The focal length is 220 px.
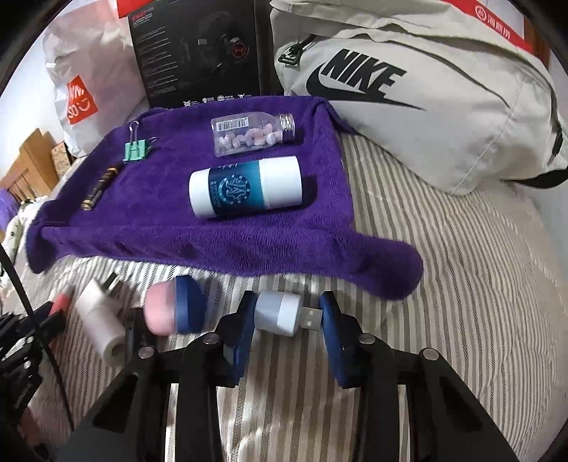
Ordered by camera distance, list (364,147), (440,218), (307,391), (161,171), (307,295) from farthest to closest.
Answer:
(364,147)
(161,171)
(440,218)
(307,295)
(307,391)

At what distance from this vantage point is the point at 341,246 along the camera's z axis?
103mm

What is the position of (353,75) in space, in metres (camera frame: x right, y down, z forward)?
(0.065, -0.168, 0.166)

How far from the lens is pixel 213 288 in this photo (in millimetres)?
132

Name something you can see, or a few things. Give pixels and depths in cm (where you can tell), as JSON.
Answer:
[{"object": "dark tube", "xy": [98, 190]}, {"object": "pill bottle", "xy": [254, 135], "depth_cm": 18.6}, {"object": "white charger", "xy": [99, 320]}, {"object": "clip", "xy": [136, 149], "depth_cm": 21.1}, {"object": "pink-and-blue cap", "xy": [178, 309], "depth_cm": 10.5}, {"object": "USB plug light", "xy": [286, 315], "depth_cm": 10.3}]

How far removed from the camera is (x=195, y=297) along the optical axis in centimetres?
11.5

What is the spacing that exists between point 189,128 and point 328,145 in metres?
0.196

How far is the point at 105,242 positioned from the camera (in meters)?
0.120

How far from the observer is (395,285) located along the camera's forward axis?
4.37 inches

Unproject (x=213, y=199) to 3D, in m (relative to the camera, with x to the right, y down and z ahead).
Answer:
(-0.048, -0.027, 0.132)

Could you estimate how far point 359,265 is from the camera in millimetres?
108

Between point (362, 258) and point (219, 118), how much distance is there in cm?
17.9

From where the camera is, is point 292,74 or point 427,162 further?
point 292,74

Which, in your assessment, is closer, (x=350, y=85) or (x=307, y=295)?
(x=307, y=295)

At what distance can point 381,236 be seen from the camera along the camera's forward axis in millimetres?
150

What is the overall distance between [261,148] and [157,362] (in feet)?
0.630

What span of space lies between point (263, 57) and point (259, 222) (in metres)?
0.267

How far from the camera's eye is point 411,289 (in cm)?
11.0
